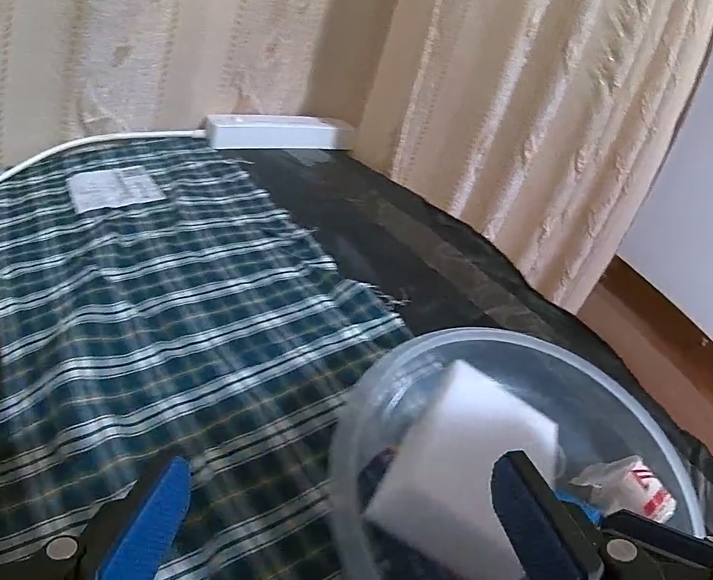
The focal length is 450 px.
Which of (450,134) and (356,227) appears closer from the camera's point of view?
(356,227)

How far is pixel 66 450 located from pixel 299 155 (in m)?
0.41

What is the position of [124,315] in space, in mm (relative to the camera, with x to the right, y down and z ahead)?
(-136, 13, 238)

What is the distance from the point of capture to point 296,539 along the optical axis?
16.7 cm

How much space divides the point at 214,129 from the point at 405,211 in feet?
0.74

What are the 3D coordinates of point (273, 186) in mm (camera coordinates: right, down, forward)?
(-78, -100, 418)

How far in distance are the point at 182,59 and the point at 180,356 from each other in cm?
33.4

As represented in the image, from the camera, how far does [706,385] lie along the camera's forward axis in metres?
1.89

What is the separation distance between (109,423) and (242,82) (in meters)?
0.41

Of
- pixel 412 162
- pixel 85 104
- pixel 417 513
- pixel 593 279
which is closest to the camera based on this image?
pixel 417 513

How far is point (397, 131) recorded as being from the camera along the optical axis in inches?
19.30

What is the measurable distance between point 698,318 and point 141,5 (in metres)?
2.73

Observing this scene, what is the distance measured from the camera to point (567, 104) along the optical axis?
762 mm

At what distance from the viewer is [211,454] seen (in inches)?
7.26

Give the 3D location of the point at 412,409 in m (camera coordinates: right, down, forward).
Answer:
(0.031, 0.065, 0.238)

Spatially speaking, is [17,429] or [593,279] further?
[593,279]

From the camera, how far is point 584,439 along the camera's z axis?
25.7 centimetres

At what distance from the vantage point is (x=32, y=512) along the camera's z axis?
13.5 cm

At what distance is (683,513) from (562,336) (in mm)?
180

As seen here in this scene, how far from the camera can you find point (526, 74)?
2.072 feet

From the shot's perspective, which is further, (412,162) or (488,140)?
(412,162)

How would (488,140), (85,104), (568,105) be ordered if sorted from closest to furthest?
1. (85,104)
2. (488,140)
3. (568,105)

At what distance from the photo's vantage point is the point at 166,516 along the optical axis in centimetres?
8.5
